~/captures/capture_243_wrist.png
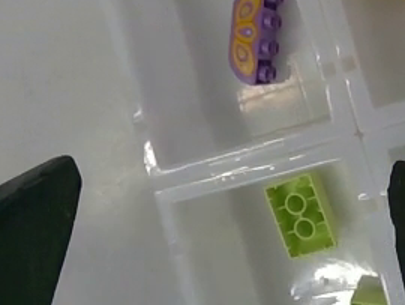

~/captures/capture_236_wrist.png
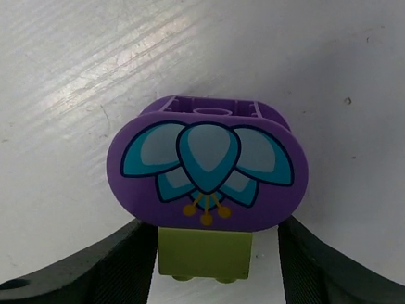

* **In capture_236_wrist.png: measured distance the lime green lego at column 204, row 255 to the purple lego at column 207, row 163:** 3.2 centimeters
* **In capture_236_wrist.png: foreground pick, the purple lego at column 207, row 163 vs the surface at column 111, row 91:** the purple lego at column 207, row 163
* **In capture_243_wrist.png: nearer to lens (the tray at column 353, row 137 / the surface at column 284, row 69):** the tray at column 353, row 137
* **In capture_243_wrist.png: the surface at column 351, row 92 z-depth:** 28.3 centimeters
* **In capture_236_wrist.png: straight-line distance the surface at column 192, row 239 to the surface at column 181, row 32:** 7.2 centimeters
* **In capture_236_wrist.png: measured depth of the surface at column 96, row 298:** 8.5 centimeters
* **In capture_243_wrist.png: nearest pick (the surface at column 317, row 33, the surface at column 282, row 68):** the surface at column 317, row 33
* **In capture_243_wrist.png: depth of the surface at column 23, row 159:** 46.2 centimeters
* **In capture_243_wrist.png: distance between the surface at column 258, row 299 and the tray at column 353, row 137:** 15.8 centimeters
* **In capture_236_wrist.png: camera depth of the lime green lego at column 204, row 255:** 11.7 centimeters
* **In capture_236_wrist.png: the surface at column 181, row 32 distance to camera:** 13.1 centimeters
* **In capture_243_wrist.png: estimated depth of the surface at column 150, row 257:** 42.8 centimeters
